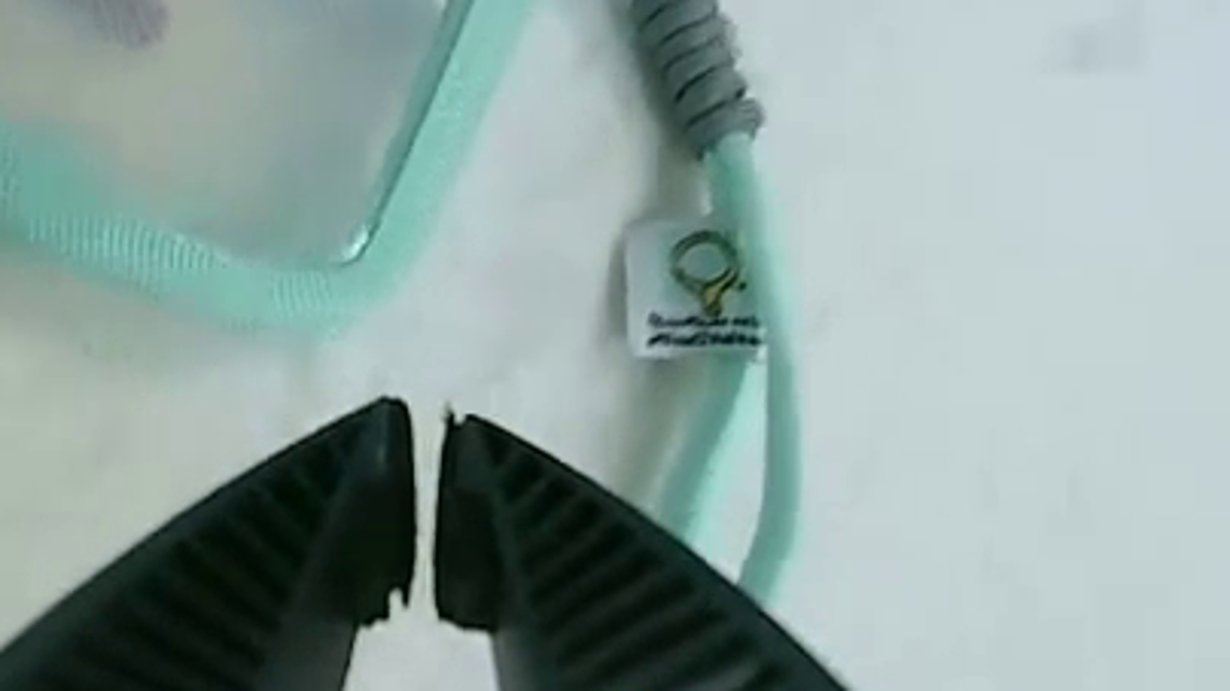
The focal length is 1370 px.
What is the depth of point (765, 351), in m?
0.239
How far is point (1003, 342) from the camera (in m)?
0.279
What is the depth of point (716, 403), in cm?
24.7
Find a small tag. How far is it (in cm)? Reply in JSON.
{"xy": [689, 296], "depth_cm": 24.9}
